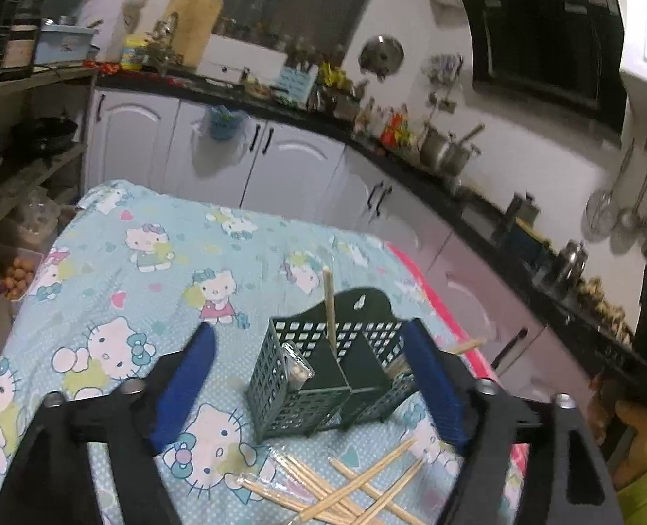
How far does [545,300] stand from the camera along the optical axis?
0.511 m

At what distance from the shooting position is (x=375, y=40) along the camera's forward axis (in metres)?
1.536

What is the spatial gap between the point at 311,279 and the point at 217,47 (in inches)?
64.93

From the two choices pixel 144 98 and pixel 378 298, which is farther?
pixel 144 98

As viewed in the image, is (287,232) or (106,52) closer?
(287,232)

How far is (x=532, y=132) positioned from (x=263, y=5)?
1726 millimetres

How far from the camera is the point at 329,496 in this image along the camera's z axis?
0.233 meters

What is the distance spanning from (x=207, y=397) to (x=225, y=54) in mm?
1838

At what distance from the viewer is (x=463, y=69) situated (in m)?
1.411

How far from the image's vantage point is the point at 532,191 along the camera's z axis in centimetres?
105.4

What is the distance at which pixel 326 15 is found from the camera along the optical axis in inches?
58.20

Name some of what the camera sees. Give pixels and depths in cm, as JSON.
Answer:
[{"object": "cartoon-print cloth", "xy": [135, 283], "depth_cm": 36.6}, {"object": "holder", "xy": [330, 381], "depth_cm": 27.0}]

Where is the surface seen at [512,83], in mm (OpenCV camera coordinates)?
(910, -827, 1018)

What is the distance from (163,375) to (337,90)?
1930 millimetres

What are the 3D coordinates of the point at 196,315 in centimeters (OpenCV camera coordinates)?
(-17.0, 7.3, 37.5)

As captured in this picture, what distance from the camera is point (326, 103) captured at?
1676mm

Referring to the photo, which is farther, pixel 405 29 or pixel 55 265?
pixel 405 29

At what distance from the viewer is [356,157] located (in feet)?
4.387
